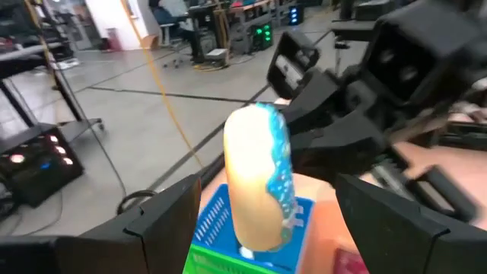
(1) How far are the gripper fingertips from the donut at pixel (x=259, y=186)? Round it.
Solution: approximately 1 cm
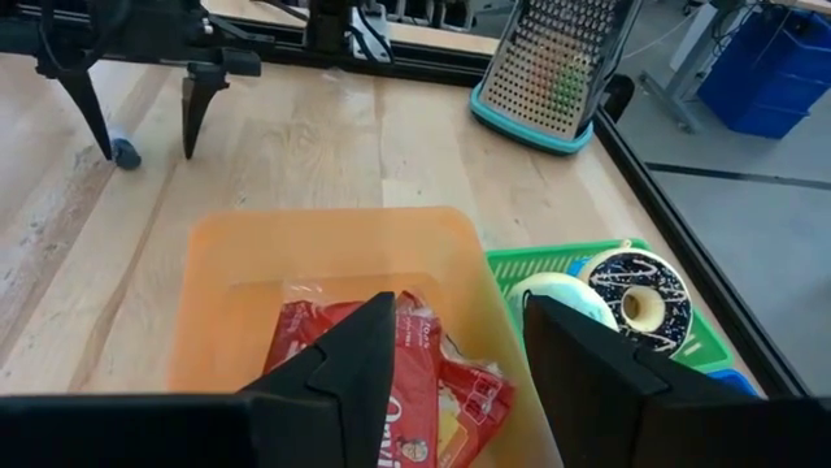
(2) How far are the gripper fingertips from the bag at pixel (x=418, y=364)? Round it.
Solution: approximately 13 cm
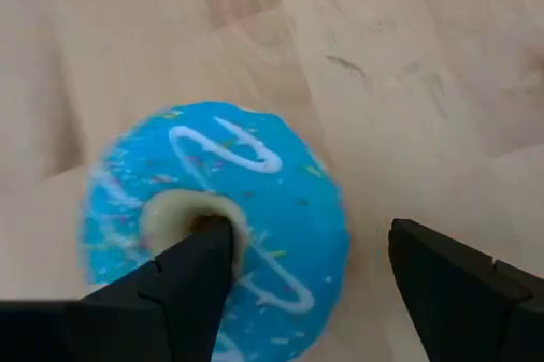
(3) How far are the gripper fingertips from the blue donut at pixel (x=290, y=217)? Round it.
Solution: approximately 2 cm
